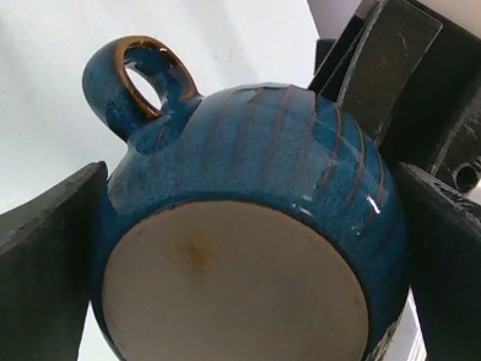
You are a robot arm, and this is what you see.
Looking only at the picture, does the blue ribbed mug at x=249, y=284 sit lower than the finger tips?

Yes

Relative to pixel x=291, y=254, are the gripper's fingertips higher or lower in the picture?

Higher

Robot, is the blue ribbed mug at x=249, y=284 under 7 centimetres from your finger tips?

Yes

